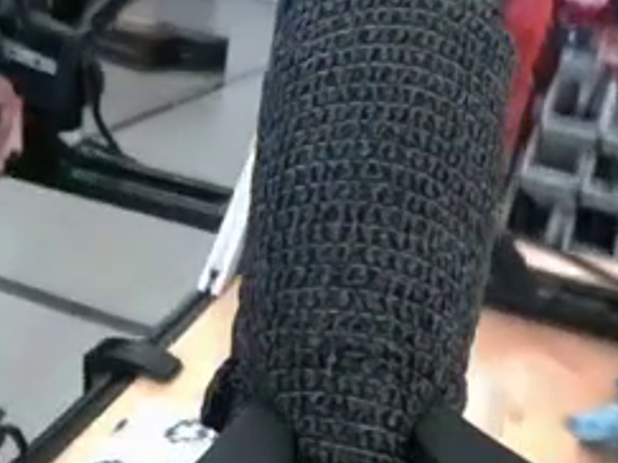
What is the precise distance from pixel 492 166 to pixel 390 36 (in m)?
0.022

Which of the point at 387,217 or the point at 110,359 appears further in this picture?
the point at 110,359

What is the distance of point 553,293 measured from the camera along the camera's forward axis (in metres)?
0.695

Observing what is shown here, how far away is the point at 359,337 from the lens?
10.0 cm

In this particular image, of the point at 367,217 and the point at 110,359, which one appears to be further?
the point at 110,359

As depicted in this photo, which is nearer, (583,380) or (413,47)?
(413,47)

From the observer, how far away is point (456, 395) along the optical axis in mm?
103

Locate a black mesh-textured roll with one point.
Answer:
(370, 158)

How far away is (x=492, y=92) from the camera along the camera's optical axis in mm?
116

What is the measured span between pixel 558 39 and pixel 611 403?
1.954 meters

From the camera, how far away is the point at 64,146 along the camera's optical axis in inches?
31.89

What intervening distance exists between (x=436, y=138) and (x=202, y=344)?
485 mm

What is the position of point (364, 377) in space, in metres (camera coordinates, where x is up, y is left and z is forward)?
(-0.018, -0.007, 0.098)

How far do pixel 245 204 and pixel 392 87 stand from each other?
56.4 cm

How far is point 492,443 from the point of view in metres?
0.088

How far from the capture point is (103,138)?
0.844 metres

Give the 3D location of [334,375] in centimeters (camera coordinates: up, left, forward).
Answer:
(-1.7, -0.3, 9.8)

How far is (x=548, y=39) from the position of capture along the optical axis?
238.7cm
